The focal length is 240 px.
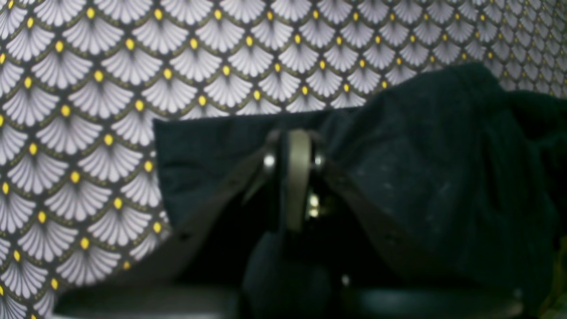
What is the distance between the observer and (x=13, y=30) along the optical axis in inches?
5.34

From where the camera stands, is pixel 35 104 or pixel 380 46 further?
pixel 380 46

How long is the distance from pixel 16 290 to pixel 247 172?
158 mm

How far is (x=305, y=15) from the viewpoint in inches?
7.42

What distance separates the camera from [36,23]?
139 millimetres

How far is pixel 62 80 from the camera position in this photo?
5.57 inches

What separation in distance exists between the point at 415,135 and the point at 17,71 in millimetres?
266

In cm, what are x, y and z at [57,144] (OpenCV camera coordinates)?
(-13.5, -1.1, 13.9)

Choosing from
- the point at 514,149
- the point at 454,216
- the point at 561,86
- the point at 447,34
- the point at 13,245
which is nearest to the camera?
the point at 13,245

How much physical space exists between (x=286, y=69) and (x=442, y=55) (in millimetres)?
160

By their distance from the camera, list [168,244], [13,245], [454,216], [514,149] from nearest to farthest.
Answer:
[168,244]
[13,245]
[454,216]
[514,149]

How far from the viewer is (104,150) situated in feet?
0.481

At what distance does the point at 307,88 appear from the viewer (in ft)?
0.614

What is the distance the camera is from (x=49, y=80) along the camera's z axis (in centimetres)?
14.0

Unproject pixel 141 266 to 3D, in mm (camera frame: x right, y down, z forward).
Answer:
(-34, 24, 55)

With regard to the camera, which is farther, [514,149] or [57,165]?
[514,149]

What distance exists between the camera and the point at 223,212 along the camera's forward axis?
0.073 meters

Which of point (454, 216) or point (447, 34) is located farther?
point (447, 34)

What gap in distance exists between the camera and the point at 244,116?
162 mm

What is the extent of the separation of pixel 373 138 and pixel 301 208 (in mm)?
113

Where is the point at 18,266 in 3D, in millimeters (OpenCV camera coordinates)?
(-152, 58, 132)

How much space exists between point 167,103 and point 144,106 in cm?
1.4

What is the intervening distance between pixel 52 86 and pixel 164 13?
0.266 feet
